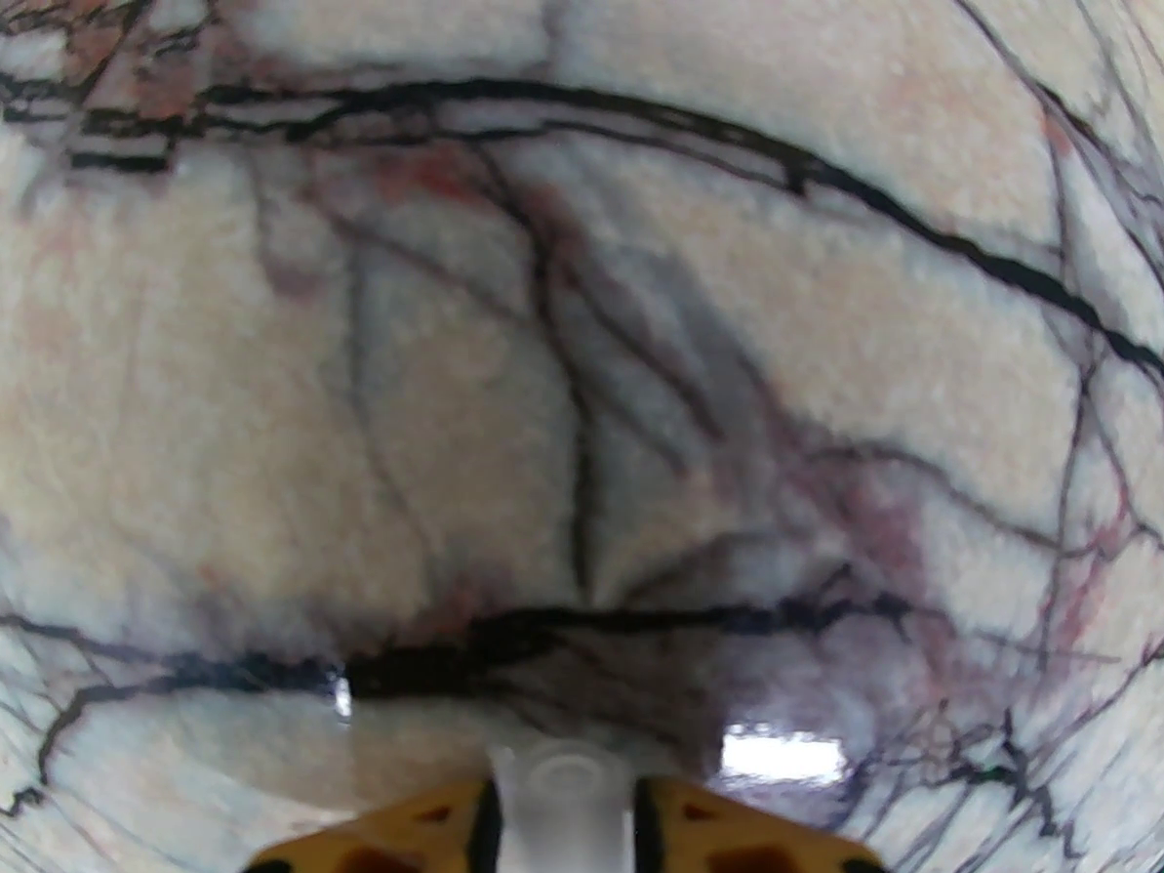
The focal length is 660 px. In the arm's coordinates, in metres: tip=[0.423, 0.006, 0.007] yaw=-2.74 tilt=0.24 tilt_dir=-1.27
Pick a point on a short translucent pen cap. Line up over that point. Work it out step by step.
Short translucent pen cap: at (571, 840)
Where the gripper would land: (533, 780)
Offset right in the picture: about 0.006 m
Offset up in the picture: about -0.005 m
Picture right, in the arm's axes = (cos(yaw), sin(yaw)) = (cos(-2.74), sin(-2.74)) = (-0.920, -0.391)
Picture up, in the arm's axes = (-sin(yaw), cos(yaw)) = (0.391, -0.920)
Move = offset right * picture right + offset up * picture up = 0.006 * (-0.920, -0.391) + (-0.005) * (0.391, -0.920) = (-0.007, 0.002) m
Goal = tip + move = (0.423, 0.006) + (-0.007, 0.002) = (0.416, 0.008) m
Length of the move = sqrt((-0.007)^2 + 0.002^2) = 0.007 m
Already lined up (within 0.02 m)? 0.007 < 0.02, so yes
